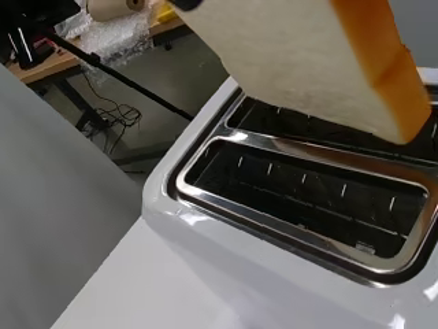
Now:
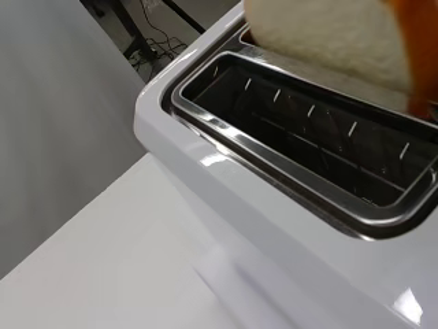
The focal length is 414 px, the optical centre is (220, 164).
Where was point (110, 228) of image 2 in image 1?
[108, 310]
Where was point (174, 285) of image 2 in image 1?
out of view
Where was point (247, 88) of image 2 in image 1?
[240, 165]
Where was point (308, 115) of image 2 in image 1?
[302, 183]
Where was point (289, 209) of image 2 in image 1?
[313, 271]
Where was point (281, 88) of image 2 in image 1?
[272, 162]
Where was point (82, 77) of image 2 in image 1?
[42, 160]
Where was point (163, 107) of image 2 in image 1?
[169, 195]
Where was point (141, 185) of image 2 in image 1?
[132, 261]
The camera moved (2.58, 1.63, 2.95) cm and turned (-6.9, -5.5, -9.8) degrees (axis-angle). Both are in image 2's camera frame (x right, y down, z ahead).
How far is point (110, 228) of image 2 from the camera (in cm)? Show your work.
Match in image 1: (108, 310)
Lens distortion: small
With the camera's turn undone = (108, 310) rotated by (6.9, 5.5, 9.8) degrees = (135, 237)
Parallax in x = 135 - 110 = 25 px
Pixels from centre = 135 - 220 = -85 px
Depth = (focal length × move right - pixels from centre × move ahead) / parallax = (414 × 2.58 - (-85) × 2.95) / 25 = (1068.12 - (-250.75)) / 25 = 1318.87 / 25 = 52.8 cm
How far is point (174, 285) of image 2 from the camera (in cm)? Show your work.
Match in image 1: out of view, so can't triangulate
Estimated depth ≈ 42.4 cm
